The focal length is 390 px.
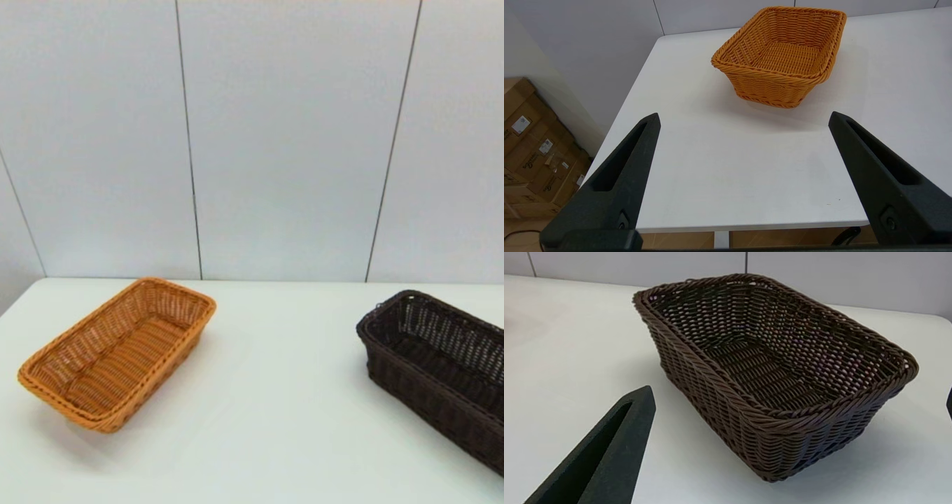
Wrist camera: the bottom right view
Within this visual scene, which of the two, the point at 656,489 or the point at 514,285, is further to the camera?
the point at 514,285

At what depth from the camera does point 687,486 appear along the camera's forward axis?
1.186ft

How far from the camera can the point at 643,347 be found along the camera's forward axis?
58.6cm

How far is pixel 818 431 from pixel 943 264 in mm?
516

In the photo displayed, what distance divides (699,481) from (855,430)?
0.552 feet

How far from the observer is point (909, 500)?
0.361 m

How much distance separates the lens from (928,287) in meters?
0.689

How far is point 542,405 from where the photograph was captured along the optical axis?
0.457 metres

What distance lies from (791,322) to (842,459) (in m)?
0.196

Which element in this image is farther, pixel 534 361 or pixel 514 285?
pixel 514 285

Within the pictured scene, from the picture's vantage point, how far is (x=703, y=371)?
0.350 meters

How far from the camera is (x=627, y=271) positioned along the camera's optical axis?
737 mm

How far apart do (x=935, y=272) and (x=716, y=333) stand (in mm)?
418

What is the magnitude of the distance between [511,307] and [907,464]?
690 millimetres

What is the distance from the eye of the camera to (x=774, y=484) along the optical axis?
0.370 m

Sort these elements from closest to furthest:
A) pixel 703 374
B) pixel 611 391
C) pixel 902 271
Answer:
pixel 703 374
pixel 611 391
pixel 902 271

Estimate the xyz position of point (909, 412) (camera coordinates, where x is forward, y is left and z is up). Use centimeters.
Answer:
(48.3, -23.4, -4.4)

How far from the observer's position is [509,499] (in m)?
0.338

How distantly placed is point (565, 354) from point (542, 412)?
0.442 feet

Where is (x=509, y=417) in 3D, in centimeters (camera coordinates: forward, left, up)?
(43.5, 25.6, -4.5)

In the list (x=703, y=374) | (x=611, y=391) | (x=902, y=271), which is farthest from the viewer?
(x=902, y=271)

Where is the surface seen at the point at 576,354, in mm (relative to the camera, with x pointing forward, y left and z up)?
(561, 222, 33)
